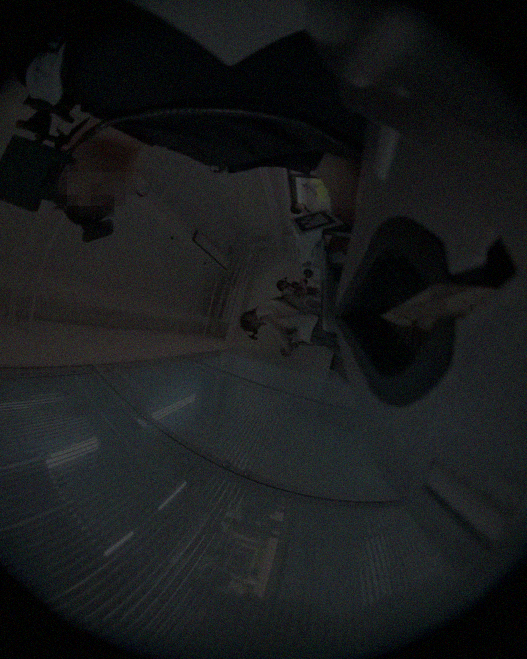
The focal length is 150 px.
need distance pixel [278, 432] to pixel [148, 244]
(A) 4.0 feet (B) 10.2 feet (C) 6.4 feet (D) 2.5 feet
B
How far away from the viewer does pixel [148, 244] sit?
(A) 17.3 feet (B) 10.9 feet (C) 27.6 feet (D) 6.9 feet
D
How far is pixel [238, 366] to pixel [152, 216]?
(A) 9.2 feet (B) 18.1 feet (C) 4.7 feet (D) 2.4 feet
A
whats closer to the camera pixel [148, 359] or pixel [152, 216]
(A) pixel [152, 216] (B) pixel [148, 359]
B
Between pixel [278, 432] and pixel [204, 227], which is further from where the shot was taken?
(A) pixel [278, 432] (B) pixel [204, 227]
B
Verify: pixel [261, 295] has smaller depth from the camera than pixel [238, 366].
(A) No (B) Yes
A
